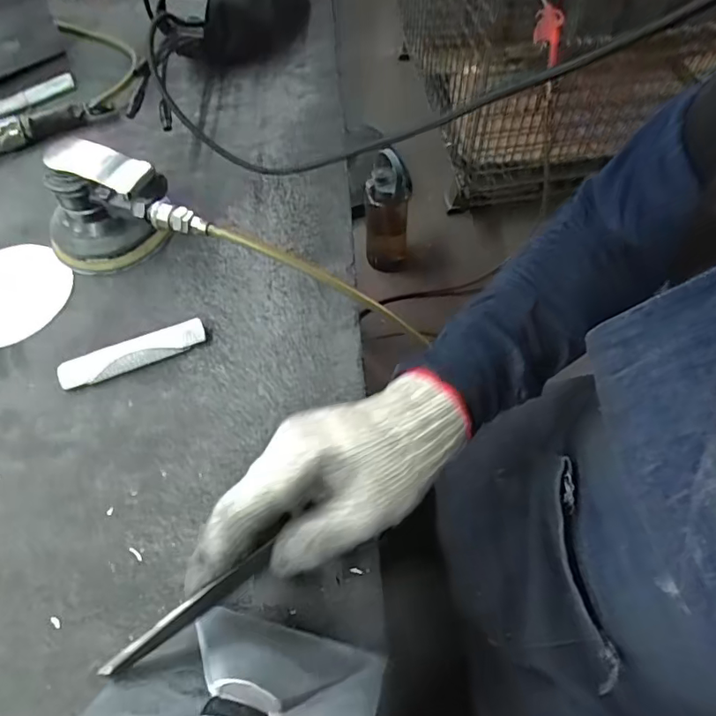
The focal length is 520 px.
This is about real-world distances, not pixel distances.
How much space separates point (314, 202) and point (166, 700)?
1.391 feet

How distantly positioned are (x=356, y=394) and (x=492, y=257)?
1289 mm

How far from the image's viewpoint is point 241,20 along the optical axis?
2.077ft

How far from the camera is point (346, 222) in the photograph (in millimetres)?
510

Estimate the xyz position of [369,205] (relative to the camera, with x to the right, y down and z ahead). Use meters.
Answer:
(0.028, -0.386, 1.311)

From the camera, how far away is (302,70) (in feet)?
2.160

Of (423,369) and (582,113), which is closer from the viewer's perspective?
(423,369)

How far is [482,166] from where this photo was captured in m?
1.407

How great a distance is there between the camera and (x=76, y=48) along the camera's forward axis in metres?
0.728

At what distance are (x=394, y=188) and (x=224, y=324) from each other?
93.1 cm

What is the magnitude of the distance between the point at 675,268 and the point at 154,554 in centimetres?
39.9

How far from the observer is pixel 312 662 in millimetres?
276

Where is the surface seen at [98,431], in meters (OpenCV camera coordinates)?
(-0.199, 0.056, 0.395)

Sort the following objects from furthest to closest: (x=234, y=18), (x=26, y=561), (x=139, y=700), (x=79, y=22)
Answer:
(x=79, y=22), (x=234, y=18), (x=26, y=561), (x=139, y=700)

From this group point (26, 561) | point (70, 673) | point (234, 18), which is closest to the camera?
point (70, 673)

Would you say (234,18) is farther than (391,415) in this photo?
Yes

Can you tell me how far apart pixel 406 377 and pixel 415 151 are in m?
1.296

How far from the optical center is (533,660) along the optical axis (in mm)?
359

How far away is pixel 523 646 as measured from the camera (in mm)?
362

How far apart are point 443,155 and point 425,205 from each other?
6.06 inches

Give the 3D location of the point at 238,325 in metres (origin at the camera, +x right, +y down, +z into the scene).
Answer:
(-0.103, -0.028, 0.444)

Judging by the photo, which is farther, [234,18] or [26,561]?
[234,18]

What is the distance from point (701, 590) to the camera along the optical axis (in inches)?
8.07
